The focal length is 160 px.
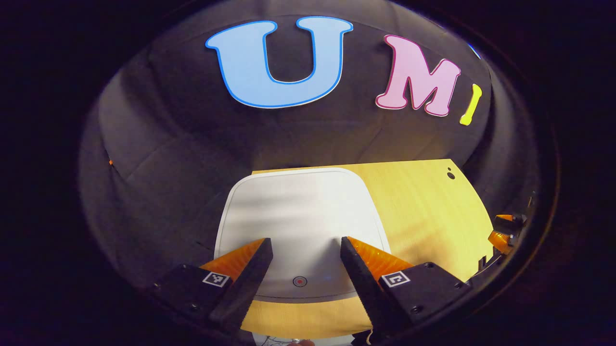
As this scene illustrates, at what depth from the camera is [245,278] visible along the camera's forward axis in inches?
2.91

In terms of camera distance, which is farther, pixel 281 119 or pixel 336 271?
pixel 281 119

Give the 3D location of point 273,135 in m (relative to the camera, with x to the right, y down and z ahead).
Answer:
(-0.117, -0.159, 0.485)

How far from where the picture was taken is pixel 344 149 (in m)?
0.579

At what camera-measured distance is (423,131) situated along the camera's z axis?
0.484 metres

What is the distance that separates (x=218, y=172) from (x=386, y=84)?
2.463 ft

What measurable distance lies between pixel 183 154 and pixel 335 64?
61.3 cm

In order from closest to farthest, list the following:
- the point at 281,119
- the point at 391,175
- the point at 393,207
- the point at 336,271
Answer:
the point at 336,271 → the point at 281,119 → the point at 393,207 → the point at 391,175

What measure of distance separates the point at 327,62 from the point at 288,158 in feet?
1.405

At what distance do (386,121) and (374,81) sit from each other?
0.178m

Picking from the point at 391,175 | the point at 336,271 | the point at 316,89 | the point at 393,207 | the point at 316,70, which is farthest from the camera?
the point at 391,175

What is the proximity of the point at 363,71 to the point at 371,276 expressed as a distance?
0.453 meters

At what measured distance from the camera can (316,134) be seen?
49.7 centimetres

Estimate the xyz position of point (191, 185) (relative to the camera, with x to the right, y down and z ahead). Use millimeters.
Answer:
(-512, 38, 537)

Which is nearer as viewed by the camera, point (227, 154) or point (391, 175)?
point (227, 154)

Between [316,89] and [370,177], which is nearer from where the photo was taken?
[316,89]

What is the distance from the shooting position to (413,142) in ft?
1.807

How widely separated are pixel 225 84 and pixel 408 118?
1.932 ft

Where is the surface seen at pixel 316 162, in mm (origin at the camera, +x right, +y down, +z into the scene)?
(35, -73, 651)

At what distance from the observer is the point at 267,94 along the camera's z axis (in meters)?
0.333

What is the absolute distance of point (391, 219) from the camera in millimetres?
484

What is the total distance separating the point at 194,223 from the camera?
57.5cm

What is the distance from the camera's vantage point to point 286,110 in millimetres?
394
